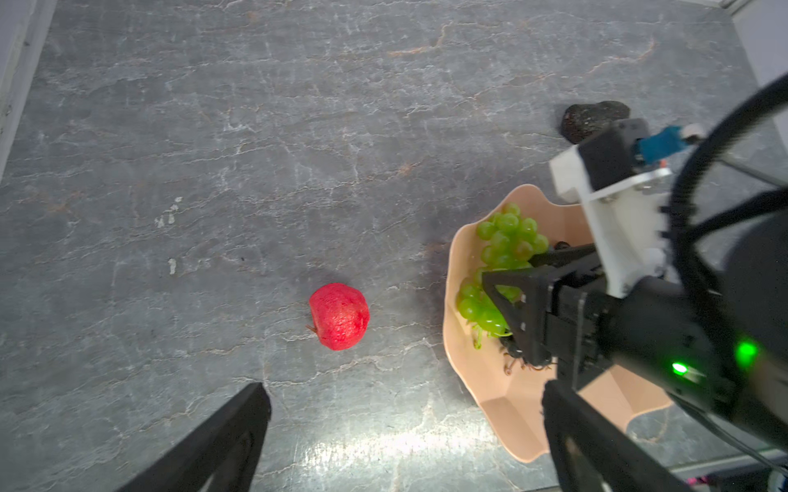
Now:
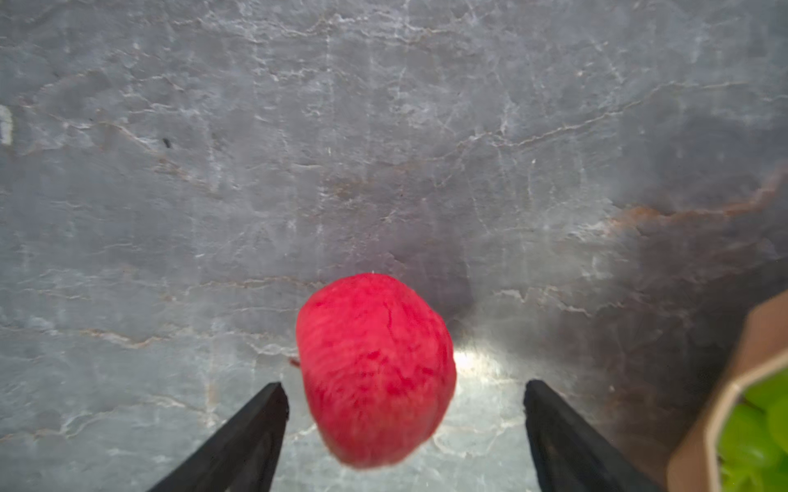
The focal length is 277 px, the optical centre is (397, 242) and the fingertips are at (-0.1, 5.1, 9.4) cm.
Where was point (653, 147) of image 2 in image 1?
[430, 221]
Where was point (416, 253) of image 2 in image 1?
[351, 280]
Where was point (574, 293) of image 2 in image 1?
[418, 281]
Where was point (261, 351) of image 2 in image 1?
[288, 340]
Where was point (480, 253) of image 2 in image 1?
[376, 274]
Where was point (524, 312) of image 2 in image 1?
[400, 294]
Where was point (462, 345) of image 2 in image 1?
[378, 314]
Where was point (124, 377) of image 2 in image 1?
[221, 371]
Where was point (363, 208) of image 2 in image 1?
[326, 267]
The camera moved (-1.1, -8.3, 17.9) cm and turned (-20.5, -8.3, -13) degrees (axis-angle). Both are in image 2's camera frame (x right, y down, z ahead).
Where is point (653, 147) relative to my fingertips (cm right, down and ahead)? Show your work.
Match in image 1: (430, 221)
Lens distortion: small
With the camera's turn undone = (430, 221) rotated by (20.5, 8.3, 13) degrees = (494, 127)
Parallax in x = 494 − 653 = -159 px
Pixels from centre = 494 − 397 = 97 px
Depth = (focal length × move right − pixels from centre × move ahead) / parallax = (277 × (-1.1) − 97 × 17.9) / (-159) = (-304.7 − 1736.3) / (-159) = -2041 / (-159) = 12.8 cm
Right of the camera ≈ 11.9 cm
Down from the camera ≈ -4.1 cm
Offset = (right, down, depth) − fingertips = (11.9, -4.1, 12.8) − (-0.1, 5.1, 9.4) = (12.0, -9.2, 3.4) cm
Between the fingers? no
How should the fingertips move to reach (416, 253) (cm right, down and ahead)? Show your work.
Match in image 1: (351, 280)
Lens distortion: small
With the camera's turn undone = (351, 280) rotated by (20.5, 8.3, 13) degrees = (395, 174)
Parallax in y = 174 − 253 = -79 px
Pixels from centre = 174 − 242 = -68 px
Depth = (focal length × move down − pixels from centre × move ahead) / parallax = (277 × (-8.3) − (-68) × 17.9) / (-79) = (-2299.1 − (-1217.2)) / (-79) = -1081.9 / (-79) = 13.7 cm
Right of the camera = (x − centre x) × depth / focal length = (416 − 397) × 13.7 / 277 = 0.9 cm
Down from the camera = (y − centre y) × depth / focal length = (253 − 242) × 13.7 / 277 = 0.5 cm
Offset = (right, down, depth) − fingertips = (0.9, 0.5, 13.7) − (-0.1, 5.1, 9.4) = (1.0, -4.6, 4.3) cm
Between the fingers? no
